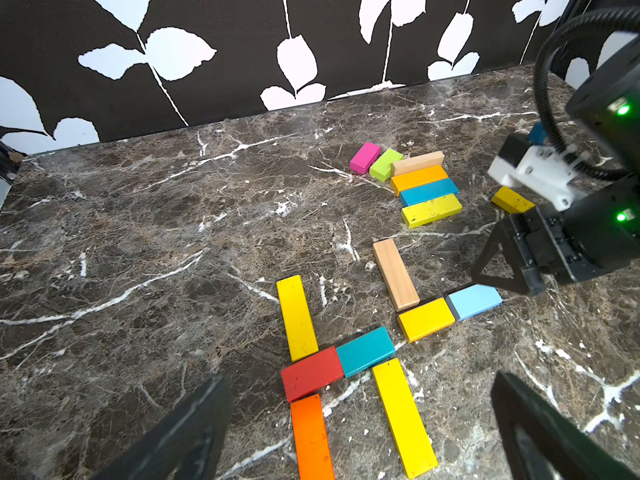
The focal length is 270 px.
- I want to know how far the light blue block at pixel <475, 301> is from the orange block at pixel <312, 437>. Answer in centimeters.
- Best guess: 22 cm.
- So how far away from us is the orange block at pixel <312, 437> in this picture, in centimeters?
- Somewhere near 25 cm.
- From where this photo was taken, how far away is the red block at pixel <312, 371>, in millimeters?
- Around 277 mm.
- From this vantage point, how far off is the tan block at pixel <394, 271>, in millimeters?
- Its depth is about 343 mm.
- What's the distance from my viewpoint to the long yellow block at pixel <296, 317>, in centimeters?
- Looks like 31 cm.
